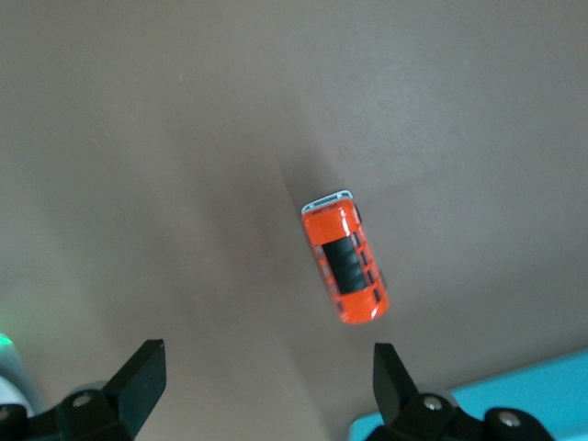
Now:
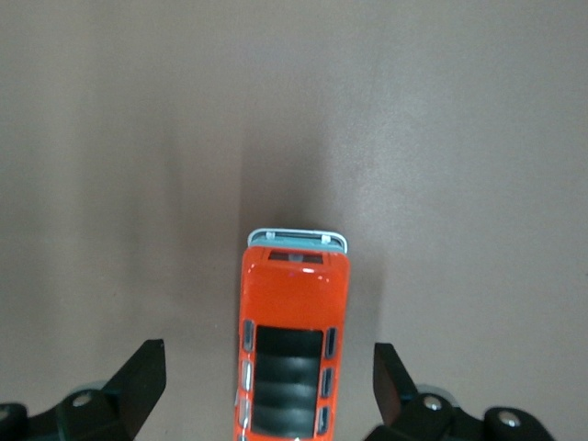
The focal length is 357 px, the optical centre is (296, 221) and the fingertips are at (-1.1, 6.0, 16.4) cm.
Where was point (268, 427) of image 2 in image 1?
[347, 291]
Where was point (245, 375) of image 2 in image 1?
[326, 271]
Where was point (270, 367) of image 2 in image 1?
[335, 261]
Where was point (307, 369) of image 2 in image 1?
[352, 256]
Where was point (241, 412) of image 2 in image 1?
[332, 289]
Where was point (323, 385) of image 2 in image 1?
[362, 260]
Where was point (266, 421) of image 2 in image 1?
[345, 288]
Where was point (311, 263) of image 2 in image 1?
[333, 208]
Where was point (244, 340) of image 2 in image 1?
[318, 254]
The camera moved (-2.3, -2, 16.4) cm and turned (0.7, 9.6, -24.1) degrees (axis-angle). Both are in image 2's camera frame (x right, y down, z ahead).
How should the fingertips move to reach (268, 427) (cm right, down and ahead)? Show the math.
In image 1: (347, 291)
Lens distortion: small
Without the rotation = (347, 291) rotated by (-0.7, -9.6, 24.1) degrees = (255, 298)
Shift in y = 298 − 427 = -129 px
Pixels from centre = 298 − 221 = 77 px
Depth = (focal length × move down − pixels from centre × move ahead) ÷ shift = (357 × (-2) − 77 × 16.4) ÷ (-129) = (-714 − 1262.8) ÷ (-129) = -1976.8 ÷ (-129) = 15.3 cm
Right of the camera = (x − centre x) × depth ÷ focal length = (268 − 296) × 15.3 ÷ 357 = -1.2 cm
Down from the camera = (y − centre y) × depth ÷ focal length = (427 − 221) × 15.3 ÷ 357 = 8.8 cm
Offset = (right, down, depth) − fingertips = (-1.2, 8.8, 15.3) − (-1.1, 6.0, 16.4) = (-0.1, 2.8, -1.1) cm
Would closing now pinch that exact spot? no
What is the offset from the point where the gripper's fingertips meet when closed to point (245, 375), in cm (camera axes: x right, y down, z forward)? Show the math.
In image 1: (326, 271)
Lens distortion: small
Without the rotation = (326, 271) rotated by (-0.7, -9.6, 24.1) degrees = (244, 271)
Shift in y = 271 − 375 = -104 px
Pixels from centre = 271 − 221 = 50 px
Depth = (focal length × move down − pixels from centre × move ahead) ÷ shift = (357 × (-2) − 50 × 16.4) ÷ (-104) = (-714 − 820) ÷ (-104) = -1534 ÷ (-104) = 14.8 cm
Right of the camera = (x − centre x) × depth ÷ focal length = (245 − 296) × 14.8 ÷ 357 = -2.1 cm
Down from the camera = (y − centre y) × depth ÷ focal length = (375 − 221) × 14.8 ÷ 357 = 6.4 cm
Offset = (right, down, depth) − fingertips = (-2.1, 6.4, 14.8) − (-1.1, 6.0, 16.4) = (-1.0, 0.4, -1.6) cm
Would closing now pinch that exact spot? yes
